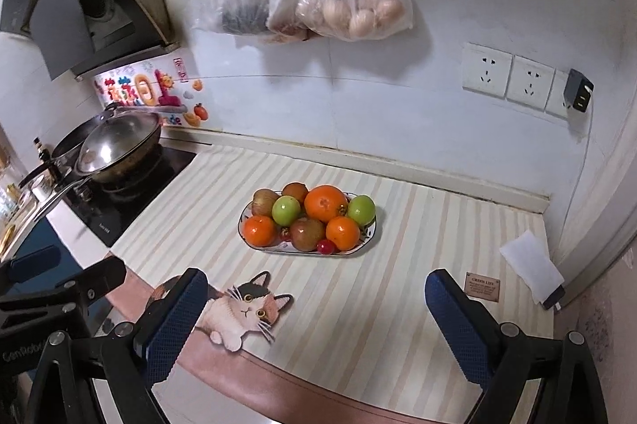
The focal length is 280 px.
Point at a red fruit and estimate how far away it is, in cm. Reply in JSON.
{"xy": [326, 248], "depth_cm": 47.2}
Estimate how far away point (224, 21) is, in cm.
39.5
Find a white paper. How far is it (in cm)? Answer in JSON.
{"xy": [525, 253], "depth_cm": 42.5}
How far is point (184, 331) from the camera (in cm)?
8.8
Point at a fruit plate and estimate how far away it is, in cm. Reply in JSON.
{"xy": [367, 232], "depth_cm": 51.5}
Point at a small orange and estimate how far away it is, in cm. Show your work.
Position in the image: (343, 232)
Endpoints: (330, 220), (356, 244)
Span in pixels = sqrt((356 - 330)^2 + (244 - 220)^2) = 35 px
True span: about 6.2 cm
Distance = focal length * true span / span in pixels = 280 * 6.2 / 35 = 49.6 cm
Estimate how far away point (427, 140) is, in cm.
54.9
